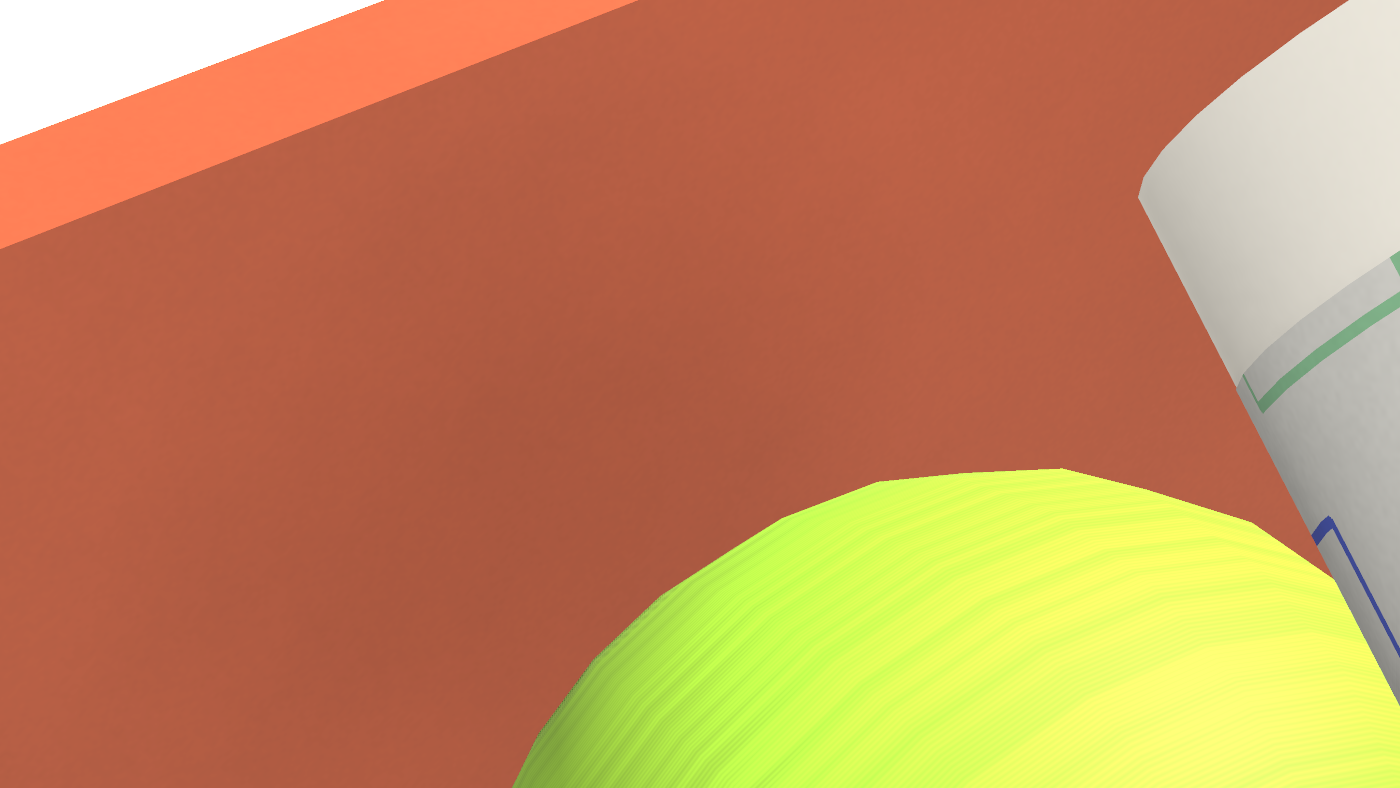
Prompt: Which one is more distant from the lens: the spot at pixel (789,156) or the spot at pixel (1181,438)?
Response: The farther one is the spot at pixel (1181,438).

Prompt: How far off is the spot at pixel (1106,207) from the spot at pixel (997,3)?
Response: 0.033 m

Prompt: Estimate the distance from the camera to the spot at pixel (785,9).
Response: Depth: 0.306 m.

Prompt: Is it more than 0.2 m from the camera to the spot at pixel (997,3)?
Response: Yes.

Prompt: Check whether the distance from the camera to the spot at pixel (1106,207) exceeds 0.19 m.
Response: Yes.

